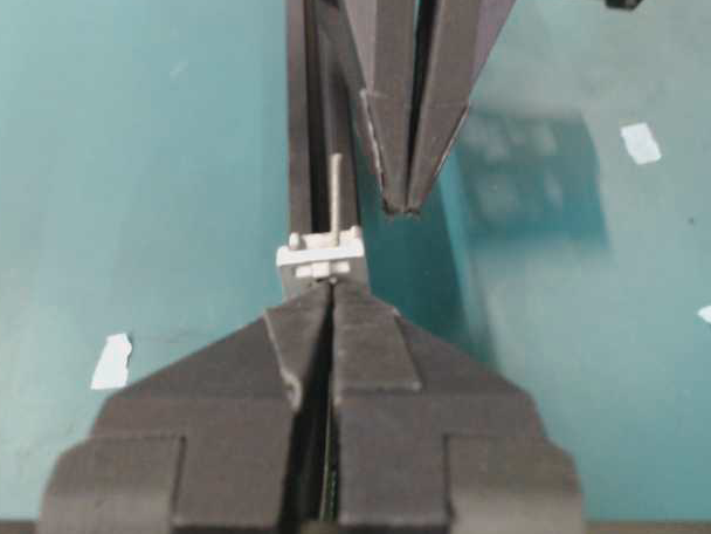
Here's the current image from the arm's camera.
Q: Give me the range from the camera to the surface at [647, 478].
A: Around 193 mm
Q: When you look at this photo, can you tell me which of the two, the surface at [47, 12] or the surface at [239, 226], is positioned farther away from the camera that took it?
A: The surface at [47, 12]
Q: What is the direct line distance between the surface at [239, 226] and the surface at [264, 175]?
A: Around 24 mm
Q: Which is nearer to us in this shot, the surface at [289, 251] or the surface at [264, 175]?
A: The surface at [289, 251]
